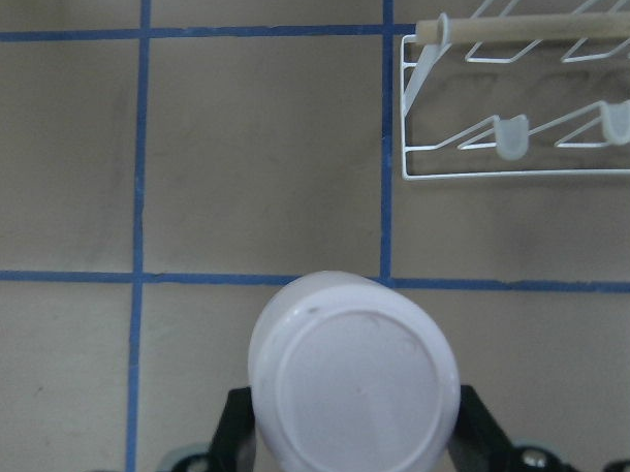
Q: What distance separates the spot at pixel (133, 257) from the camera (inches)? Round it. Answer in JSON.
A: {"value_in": 18}
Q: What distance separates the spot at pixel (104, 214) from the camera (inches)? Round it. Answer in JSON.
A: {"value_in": 18}
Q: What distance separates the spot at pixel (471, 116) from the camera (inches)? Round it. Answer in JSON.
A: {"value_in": 18}
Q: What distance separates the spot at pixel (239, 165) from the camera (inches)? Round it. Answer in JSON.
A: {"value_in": 18}
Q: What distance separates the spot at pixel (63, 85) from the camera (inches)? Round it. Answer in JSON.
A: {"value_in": 19}
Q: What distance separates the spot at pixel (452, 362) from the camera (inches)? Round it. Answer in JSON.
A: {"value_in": 6}
